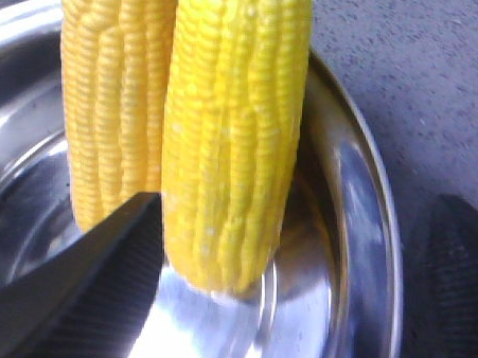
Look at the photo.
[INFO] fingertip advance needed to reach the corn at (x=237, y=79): 5.4 centimeters
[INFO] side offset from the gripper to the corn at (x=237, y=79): left by 1.9 centimeters
